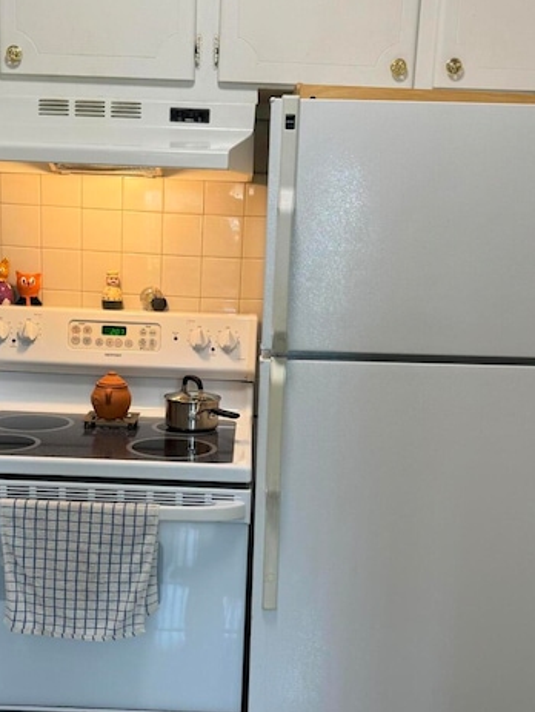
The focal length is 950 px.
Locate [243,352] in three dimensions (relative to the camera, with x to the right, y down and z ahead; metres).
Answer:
(-0.06, -0.01, 2.56)

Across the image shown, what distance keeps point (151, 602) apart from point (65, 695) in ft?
1.09

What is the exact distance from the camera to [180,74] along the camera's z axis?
88.6 inches

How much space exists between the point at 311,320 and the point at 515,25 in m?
0.87

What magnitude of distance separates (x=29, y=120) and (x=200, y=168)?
415 mm

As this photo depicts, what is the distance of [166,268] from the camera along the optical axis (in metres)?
2.65

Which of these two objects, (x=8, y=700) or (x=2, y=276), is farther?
(x=2, y=276)

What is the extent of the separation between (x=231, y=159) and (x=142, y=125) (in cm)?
22

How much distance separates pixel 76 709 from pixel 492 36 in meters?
1.80

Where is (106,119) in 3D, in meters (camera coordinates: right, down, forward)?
(-0.38, -0.55, 2.27)

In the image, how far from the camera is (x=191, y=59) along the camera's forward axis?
2248 millimetres

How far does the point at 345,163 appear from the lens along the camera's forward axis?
186 centimetres

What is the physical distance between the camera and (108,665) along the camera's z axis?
208 centimetres

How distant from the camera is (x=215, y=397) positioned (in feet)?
7.54

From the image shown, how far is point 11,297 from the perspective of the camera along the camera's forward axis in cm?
260

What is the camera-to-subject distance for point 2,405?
8.44 feet

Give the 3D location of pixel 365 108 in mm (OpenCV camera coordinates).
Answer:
(182, -461, 1857)

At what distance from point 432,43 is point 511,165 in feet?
1.67

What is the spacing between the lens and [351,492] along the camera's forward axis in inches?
76.3

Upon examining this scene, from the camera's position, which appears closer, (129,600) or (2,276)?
(129,600)
